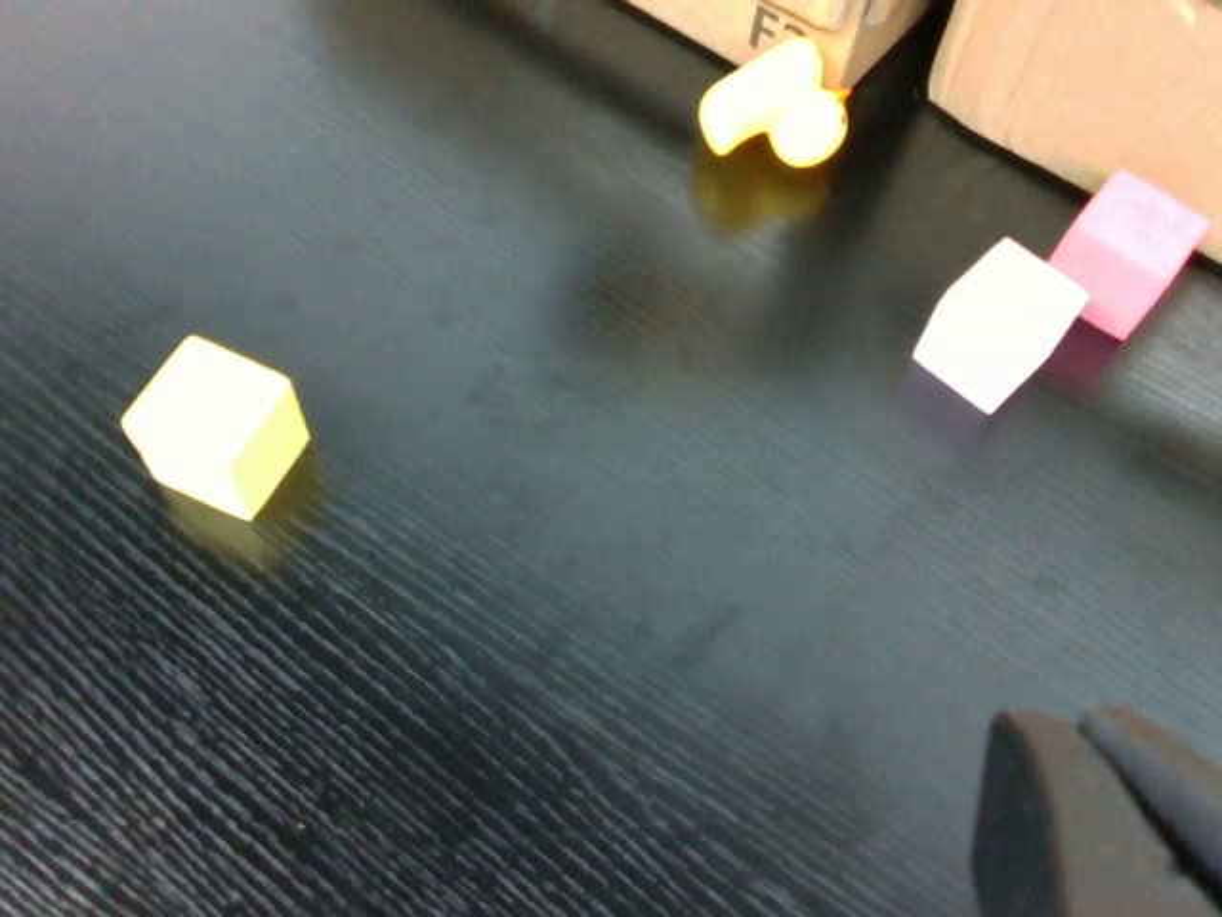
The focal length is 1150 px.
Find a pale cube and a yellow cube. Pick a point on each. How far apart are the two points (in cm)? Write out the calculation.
Pale cube: at (997, 325), depth ≈ 37.6 cm
Yellow cube: at (214, 425), depth ≈ 33.8 cm
Difference across the image ≈ 24.3 cm
Depth difference = 37.6 - 33.8 = 3.8 cm
Distance = √(difference across the image² + depth difference²) = √(24.3² + 3.8²) = 24.6 cm
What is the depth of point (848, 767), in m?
0.338
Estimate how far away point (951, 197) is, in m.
0.448
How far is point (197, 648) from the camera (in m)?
0.340
